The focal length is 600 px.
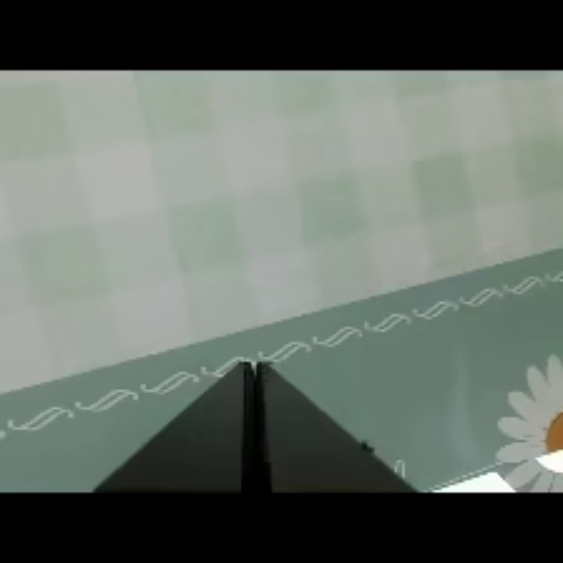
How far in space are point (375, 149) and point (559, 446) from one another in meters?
0.24

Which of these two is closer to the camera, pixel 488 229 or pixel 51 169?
pixel 51 169

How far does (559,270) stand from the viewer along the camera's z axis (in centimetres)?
41.0

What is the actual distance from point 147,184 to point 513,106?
24.5cm

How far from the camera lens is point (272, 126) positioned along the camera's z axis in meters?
0.35

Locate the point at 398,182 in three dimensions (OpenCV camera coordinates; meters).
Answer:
(0.084, -0.067, 0.372)

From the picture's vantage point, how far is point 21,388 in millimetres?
312

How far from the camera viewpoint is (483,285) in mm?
393

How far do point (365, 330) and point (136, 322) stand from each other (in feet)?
0.45

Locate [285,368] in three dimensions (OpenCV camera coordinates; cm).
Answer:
(1.3, 4.5, 35.4)

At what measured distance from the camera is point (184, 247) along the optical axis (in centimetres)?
33.5

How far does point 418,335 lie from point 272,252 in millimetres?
109

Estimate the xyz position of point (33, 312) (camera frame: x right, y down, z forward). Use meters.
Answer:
(-0.118, 0.011, 0.313)

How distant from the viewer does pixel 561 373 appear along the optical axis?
0.41 metres

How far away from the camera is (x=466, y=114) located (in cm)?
38.5

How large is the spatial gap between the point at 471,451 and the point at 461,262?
0.404 ft

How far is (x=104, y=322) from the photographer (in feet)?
1.06

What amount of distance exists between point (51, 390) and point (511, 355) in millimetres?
288

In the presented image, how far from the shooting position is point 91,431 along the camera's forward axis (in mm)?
323
